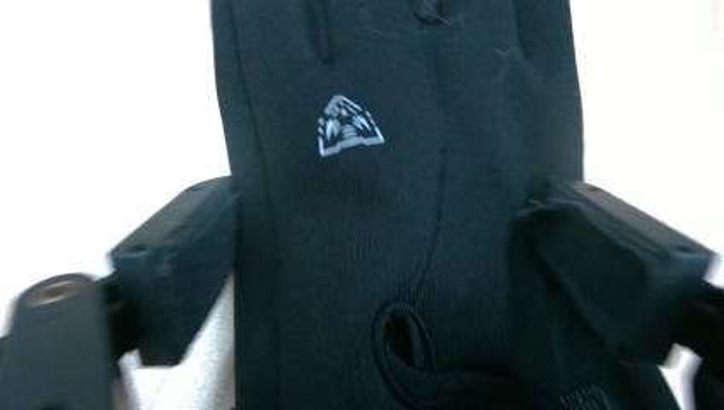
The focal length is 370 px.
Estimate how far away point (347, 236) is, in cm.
9.2
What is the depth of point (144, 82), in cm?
11.5
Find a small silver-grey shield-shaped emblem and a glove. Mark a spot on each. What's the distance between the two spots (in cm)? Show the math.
Small silver-grey shield-shaped emblem: at (347, 125), depth ≈ 9.9 cm
Glove: at (402, 212), depth ≈ 9.4 cm
Offset across the image ≈ 2.7 cm
Depth offset = 9.9 − 9.4 = 0.5 cm
Straight-line distance = √(offset across the image² + depth offset²) = √(2.7² + 0.5²) = 2.7 cm
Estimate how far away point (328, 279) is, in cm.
8.9
